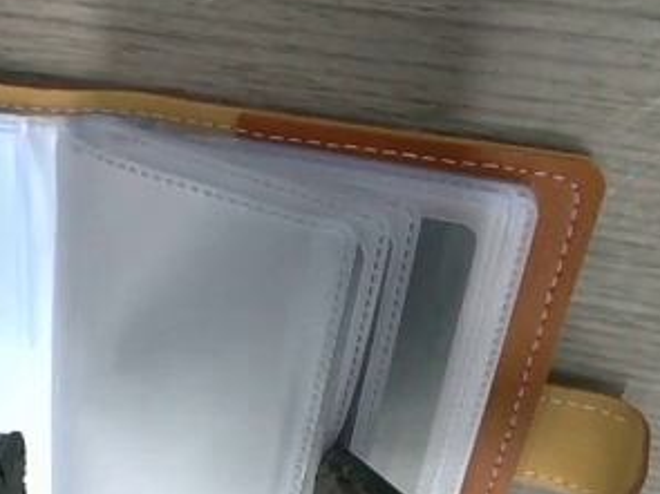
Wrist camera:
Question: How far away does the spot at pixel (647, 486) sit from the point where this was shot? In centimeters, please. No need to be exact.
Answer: about 17 centimeters

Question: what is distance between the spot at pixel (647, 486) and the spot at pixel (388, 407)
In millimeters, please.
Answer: about 53 millimeters

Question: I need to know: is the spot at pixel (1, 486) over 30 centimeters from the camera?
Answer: no

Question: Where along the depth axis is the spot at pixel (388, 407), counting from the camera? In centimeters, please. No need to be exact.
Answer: about 15 centimeters

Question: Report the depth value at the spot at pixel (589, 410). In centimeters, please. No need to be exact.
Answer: about 16 centimeters

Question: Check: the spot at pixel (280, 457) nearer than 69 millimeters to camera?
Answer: no

